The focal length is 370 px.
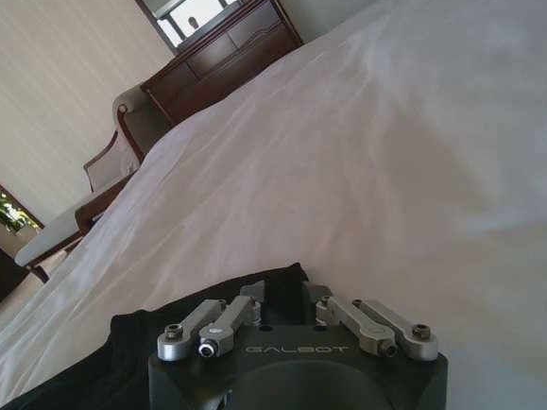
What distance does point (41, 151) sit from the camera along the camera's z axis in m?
3.496

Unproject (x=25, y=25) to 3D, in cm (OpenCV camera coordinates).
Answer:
(-202.0, -146.5, 296.4)

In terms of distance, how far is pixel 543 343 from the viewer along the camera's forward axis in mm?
139

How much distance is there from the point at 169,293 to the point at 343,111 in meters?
0.274

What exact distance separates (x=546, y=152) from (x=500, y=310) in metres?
0.104

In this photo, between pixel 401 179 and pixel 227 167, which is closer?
pixel 401 179

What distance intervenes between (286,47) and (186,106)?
0.840 metres

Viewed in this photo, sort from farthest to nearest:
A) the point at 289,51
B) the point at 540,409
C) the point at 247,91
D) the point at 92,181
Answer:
the point at 92,181 → the point at 289,51 → the point at 247,91 → the point at 540,409

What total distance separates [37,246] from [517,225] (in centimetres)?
368.0

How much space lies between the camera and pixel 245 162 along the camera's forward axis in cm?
48.6

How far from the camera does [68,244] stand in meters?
3.123

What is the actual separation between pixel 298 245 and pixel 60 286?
47.0 centimetres

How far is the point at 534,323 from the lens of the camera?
0.146 m

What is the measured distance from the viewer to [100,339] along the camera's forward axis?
312 mm

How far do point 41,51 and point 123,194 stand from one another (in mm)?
2934

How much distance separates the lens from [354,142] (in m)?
0.344

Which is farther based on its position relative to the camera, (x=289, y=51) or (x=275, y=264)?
(x=289, y=51)

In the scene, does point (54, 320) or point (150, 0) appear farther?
point (150, 0)

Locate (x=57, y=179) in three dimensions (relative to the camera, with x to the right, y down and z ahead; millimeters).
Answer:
(-2159, -250, 3637)

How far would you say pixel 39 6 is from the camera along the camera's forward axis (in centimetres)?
289.5

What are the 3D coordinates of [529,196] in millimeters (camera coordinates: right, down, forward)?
(132, -4, 192)

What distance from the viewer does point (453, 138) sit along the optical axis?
26.3 cm

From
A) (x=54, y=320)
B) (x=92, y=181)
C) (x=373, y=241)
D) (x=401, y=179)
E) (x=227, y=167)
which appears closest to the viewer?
(x=373, y=241)
